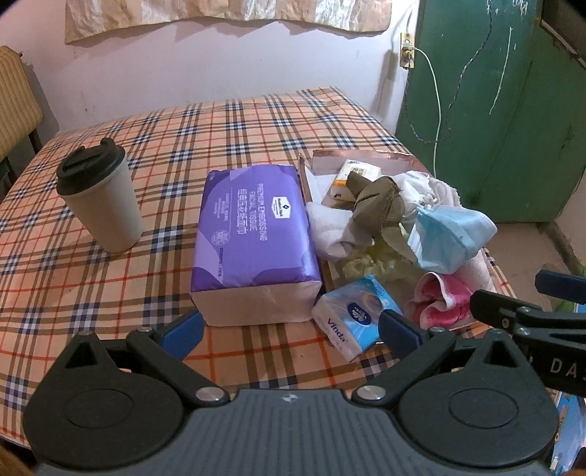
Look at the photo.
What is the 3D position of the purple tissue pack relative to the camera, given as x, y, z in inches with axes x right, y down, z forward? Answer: -1.2, -0.5, 8.2
